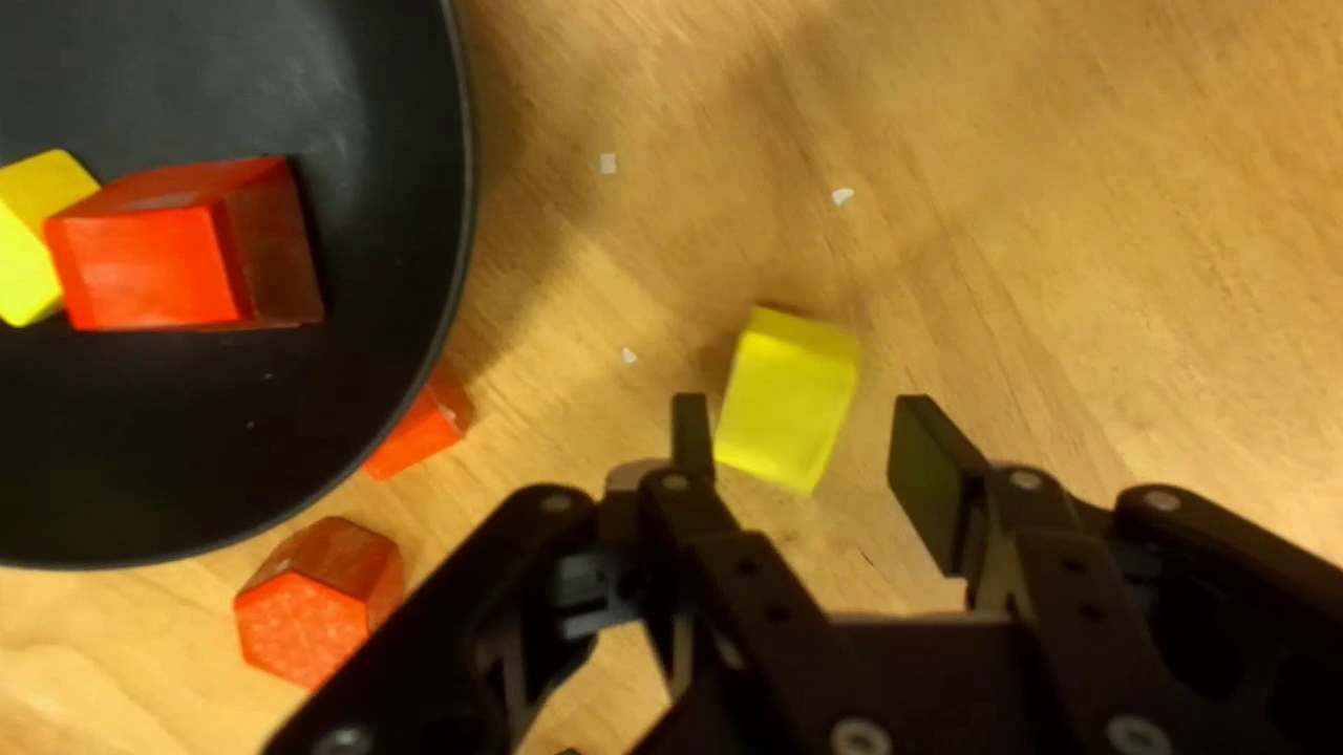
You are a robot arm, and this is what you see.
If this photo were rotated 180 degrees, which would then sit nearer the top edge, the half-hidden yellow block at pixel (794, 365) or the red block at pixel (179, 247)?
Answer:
The half-hidden yellow block.
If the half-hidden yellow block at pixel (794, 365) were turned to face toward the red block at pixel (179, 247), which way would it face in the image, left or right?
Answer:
Left.
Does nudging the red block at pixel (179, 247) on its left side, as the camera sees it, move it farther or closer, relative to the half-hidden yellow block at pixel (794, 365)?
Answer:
Closer.
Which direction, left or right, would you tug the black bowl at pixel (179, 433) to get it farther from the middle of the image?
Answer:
Left.
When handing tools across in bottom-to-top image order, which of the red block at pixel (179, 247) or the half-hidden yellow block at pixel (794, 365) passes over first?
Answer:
The half-hidden yellow block.
